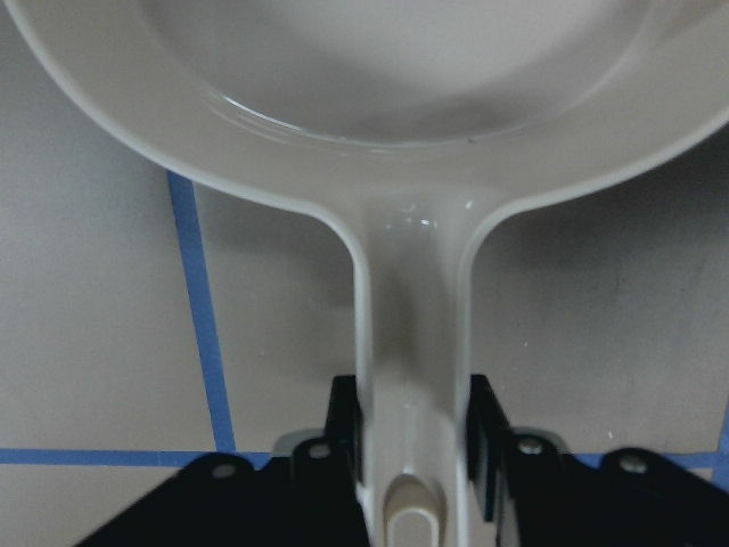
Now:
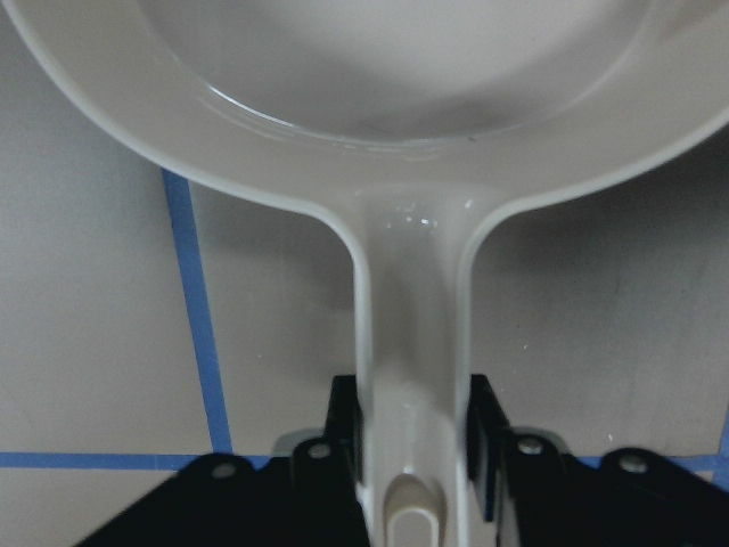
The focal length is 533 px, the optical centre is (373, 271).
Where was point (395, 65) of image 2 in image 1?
[396, 66]
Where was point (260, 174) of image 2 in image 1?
[262, 174]
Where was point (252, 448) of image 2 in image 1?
[254, 445]
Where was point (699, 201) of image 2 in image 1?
[698, 200]
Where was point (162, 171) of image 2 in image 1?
[165, 171]
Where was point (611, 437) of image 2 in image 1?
[610, 434]
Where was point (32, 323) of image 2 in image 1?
[38, 320]
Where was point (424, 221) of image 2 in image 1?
[424, 222]
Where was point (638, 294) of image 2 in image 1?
[637, 293]
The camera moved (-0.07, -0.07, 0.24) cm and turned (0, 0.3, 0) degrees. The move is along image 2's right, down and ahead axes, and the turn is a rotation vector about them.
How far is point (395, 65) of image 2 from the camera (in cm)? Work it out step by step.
Match in image 1: (396, 66)
Lens distortion: small
Without the rotation = (396, 66) rotated by (0, -0.3, 0) degrees = (393, 66)
Disparity in x = 393 - 395 = -2 px, too small to triangulate
Depth: about 17.7 cm
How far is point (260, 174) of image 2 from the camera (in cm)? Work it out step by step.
Match in image 1: (262, 174)
Lens distortion: small
Without the rotation = (262, 174) rotated by (0, -0.3, 0) degrees = (259, 174)
Disparity in x = 259 - 260 = -1 px, too small to triangulate
Depth: about 14.9 cm
